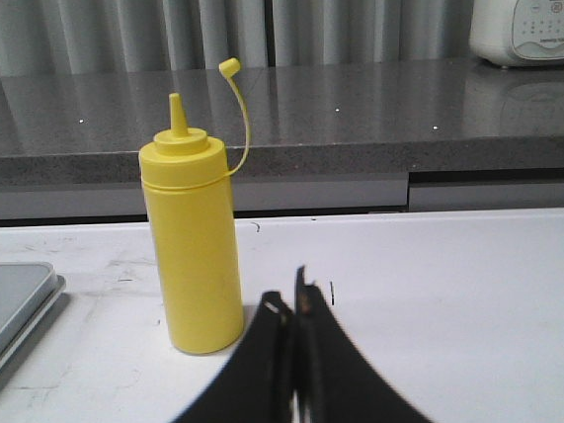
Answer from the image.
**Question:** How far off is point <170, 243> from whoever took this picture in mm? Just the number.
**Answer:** 350

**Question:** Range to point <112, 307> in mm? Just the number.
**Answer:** 458

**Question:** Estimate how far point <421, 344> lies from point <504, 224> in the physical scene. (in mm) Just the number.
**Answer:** 242

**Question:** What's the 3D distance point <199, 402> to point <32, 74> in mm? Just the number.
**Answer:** 1297

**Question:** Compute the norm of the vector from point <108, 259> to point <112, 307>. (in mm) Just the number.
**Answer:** 97

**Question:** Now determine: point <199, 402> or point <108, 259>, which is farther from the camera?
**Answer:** point <108, 259>

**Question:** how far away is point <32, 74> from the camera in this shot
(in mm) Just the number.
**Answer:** 1171

